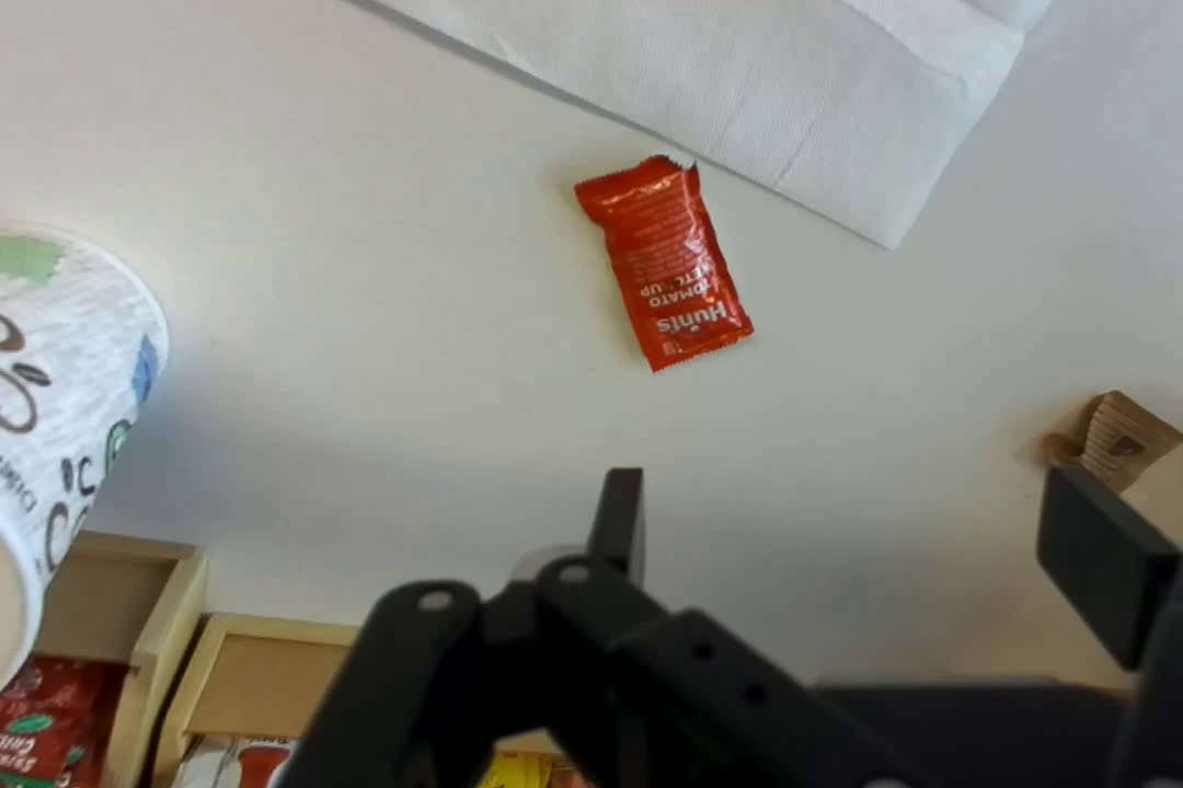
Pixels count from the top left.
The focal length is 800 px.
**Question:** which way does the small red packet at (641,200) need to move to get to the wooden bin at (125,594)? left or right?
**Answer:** left

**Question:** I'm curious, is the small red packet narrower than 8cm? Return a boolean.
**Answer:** true

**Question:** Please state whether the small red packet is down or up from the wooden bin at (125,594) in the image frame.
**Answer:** up

